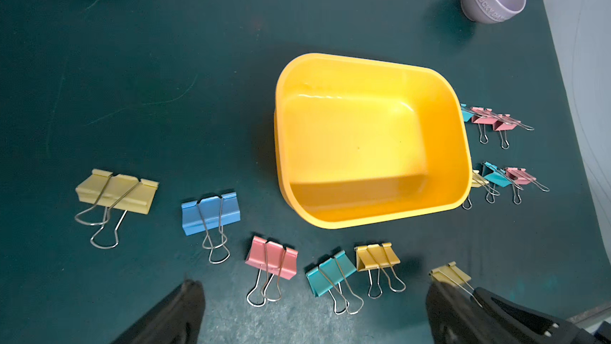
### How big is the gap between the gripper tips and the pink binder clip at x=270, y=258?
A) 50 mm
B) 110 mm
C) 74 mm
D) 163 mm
D

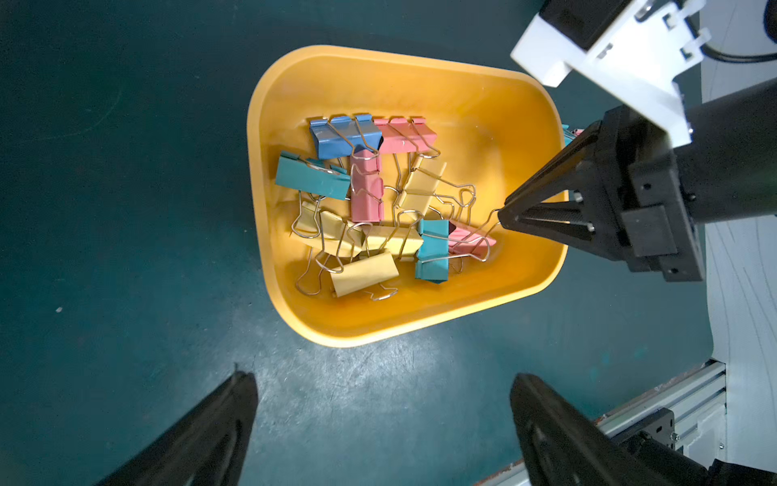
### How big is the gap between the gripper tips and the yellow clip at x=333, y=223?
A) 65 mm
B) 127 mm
B

